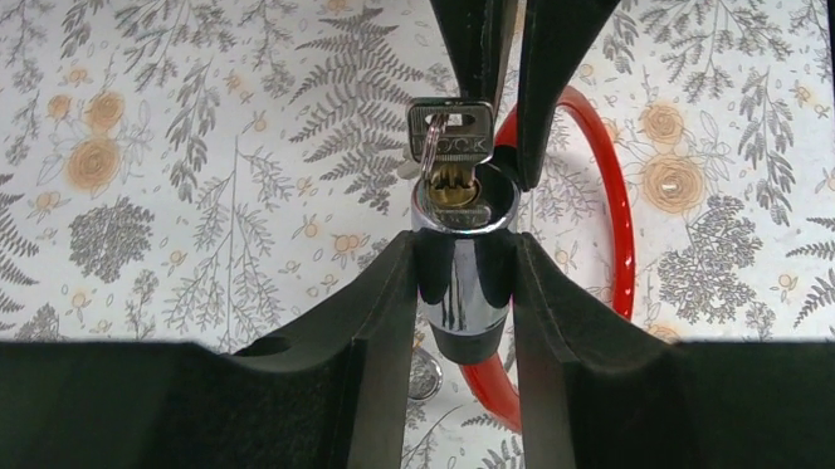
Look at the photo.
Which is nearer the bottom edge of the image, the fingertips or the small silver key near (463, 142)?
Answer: the fingertips
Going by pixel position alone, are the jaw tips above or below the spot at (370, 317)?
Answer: above
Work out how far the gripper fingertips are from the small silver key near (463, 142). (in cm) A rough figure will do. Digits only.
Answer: 4
